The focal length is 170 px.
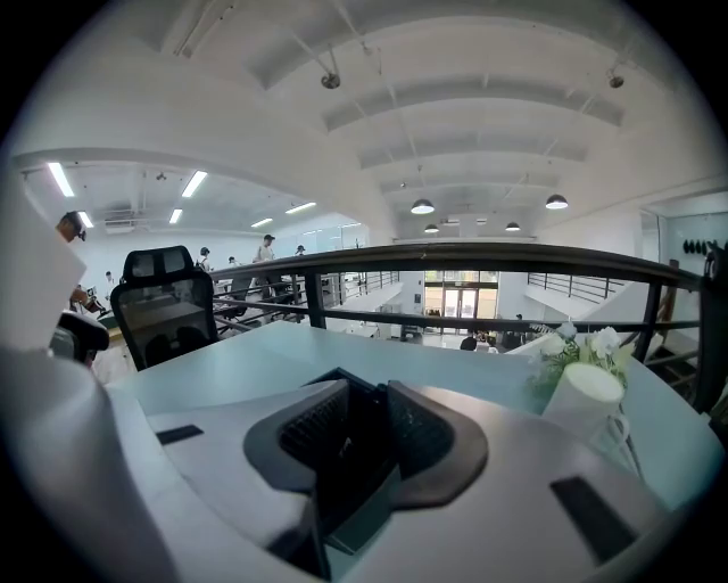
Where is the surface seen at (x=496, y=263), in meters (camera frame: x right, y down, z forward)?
(0.354, -0.080, 0.400)

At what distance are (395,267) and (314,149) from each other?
11.693 ft

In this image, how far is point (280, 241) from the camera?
5.757 metres

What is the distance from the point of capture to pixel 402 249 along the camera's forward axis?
50.5 cm

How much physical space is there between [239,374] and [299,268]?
1.564ft

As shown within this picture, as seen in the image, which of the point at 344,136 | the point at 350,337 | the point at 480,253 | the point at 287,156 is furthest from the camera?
the point at 344,136

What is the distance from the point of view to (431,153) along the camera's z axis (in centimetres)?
316.6

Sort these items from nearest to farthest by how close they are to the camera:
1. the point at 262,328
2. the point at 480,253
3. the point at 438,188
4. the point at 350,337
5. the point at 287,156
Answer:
the point at 480,253 < the point at 350,337 < the point at 262,328 < the point at 287,156 < the point at 438,188

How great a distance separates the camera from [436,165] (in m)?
3.601

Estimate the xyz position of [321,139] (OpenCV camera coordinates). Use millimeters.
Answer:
(-895, -3056, 2689)

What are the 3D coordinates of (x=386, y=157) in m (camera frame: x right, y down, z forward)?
(0.480, -3.284, 3.527)

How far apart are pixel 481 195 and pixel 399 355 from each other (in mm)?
6330

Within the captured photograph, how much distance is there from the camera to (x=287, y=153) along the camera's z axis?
87.23 inches

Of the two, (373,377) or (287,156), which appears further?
(287,156)

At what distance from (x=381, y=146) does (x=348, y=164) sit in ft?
2.876

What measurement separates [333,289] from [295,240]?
3.042m

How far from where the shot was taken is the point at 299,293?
9.500 feet

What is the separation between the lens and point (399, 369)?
34.4 centimetres

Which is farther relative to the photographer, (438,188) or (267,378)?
(438,188)

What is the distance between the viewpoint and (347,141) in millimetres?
3013

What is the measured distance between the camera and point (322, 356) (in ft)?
1.331

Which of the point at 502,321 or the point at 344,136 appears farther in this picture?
the point at 344,136

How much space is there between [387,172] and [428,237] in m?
2.983
